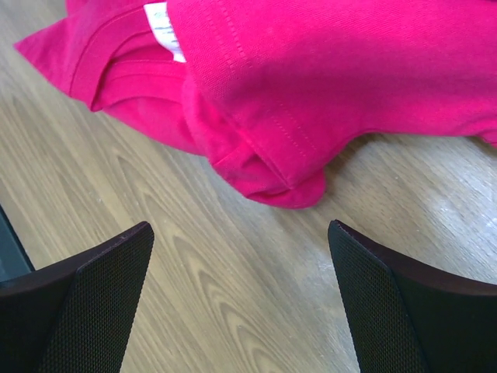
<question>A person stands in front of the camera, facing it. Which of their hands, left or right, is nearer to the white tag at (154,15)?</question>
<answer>Right</answer>
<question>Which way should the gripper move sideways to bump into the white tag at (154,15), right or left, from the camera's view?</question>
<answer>Left</answer>
